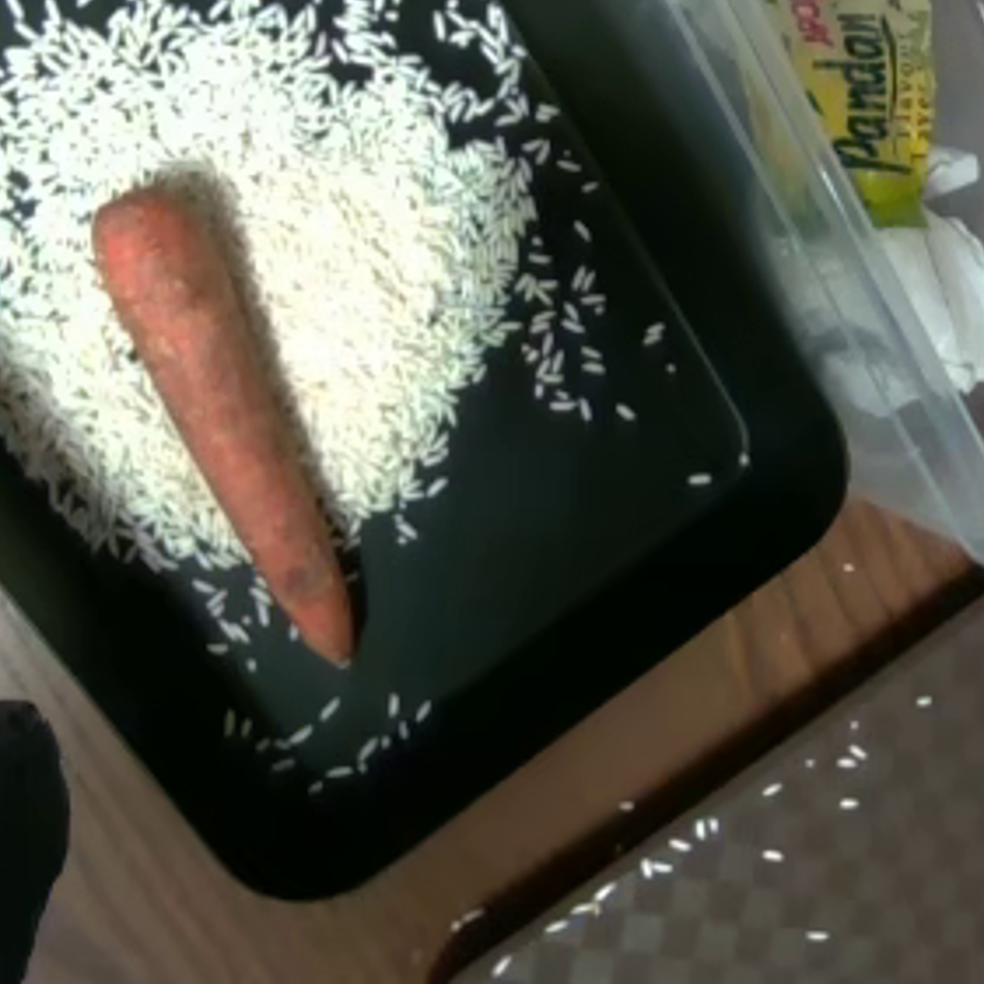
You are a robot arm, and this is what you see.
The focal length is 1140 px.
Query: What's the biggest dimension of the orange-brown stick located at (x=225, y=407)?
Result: It measures roughly 12.0 cm.
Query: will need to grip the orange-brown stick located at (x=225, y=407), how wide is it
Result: Around 2.3 cm across.
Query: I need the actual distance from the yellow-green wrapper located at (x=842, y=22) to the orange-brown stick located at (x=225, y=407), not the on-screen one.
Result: About 17.9 cm.
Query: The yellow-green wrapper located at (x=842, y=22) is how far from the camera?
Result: 28.8 cm or so.
